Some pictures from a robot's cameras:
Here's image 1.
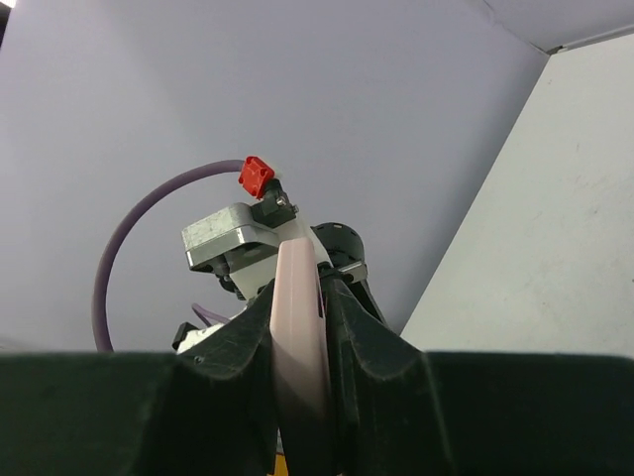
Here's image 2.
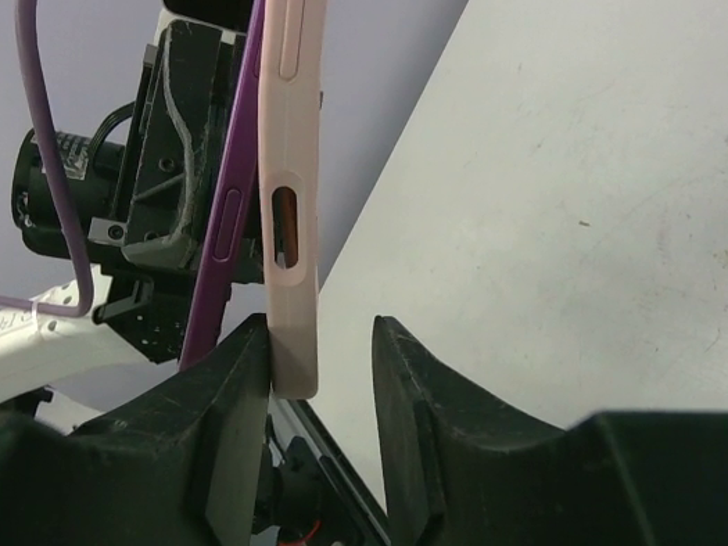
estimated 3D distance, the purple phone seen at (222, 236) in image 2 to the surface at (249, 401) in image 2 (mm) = 48
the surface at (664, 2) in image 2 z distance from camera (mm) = 526
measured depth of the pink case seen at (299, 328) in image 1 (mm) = 96
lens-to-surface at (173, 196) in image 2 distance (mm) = 205
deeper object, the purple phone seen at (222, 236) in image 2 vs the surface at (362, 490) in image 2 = surface at (362, 490) in image 2
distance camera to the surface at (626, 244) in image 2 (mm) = 464
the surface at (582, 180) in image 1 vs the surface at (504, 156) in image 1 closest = surface at (582, 180) in image 1
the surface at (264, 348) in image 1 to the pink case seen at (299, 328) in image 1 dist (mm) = 16
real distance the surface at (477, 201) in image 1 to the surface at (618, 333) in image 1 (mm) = 400
